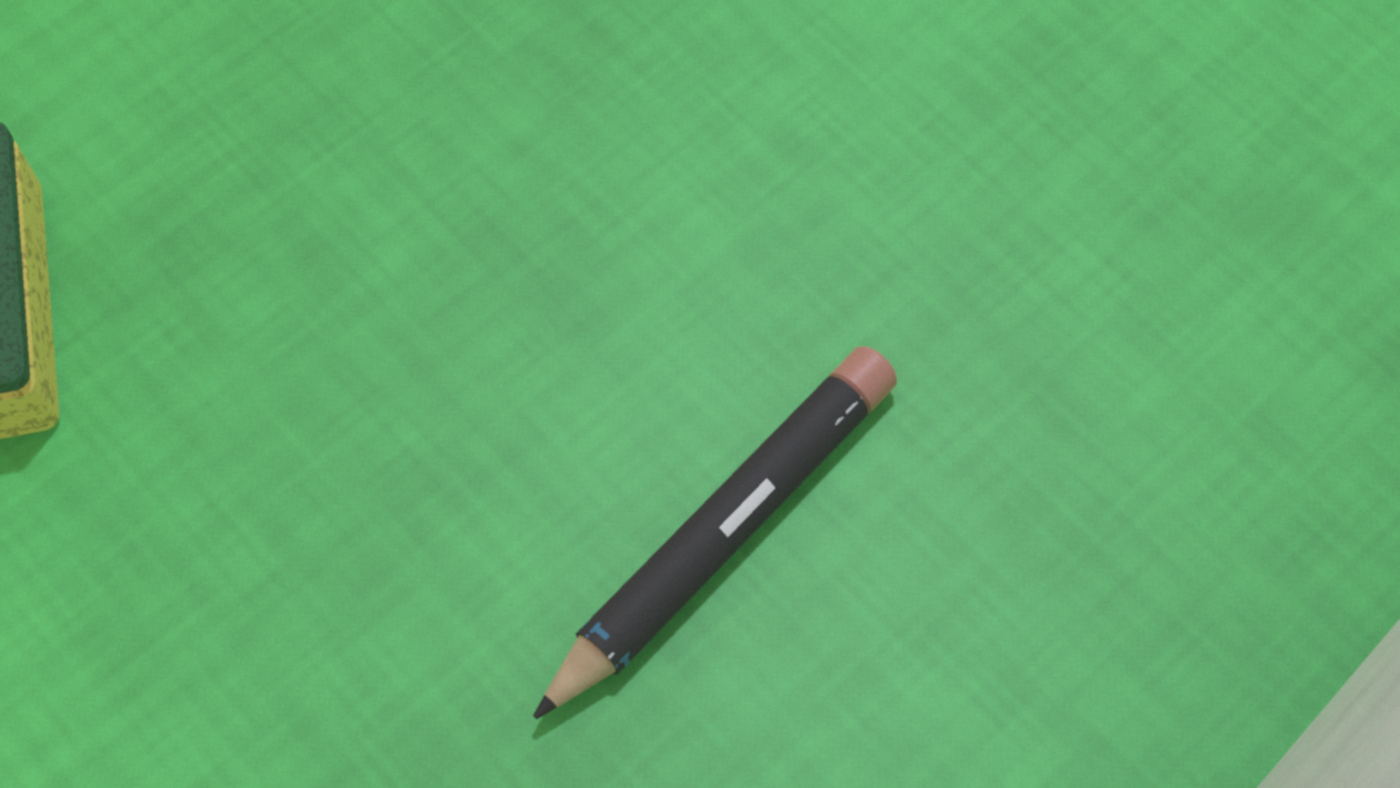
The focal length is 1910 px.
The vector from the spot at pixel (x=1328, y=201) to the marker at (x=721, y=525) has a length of 16.7 centimeters.
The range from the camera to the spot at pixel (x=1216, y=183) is 44.8 centimeters.
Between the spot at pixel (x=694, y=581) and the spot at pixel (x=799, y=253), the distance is 8.8 centimeters.
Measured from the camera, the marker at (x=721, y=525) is 39.8 centimeters away.
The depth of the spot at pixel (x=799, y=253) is 44.0 centimeters.
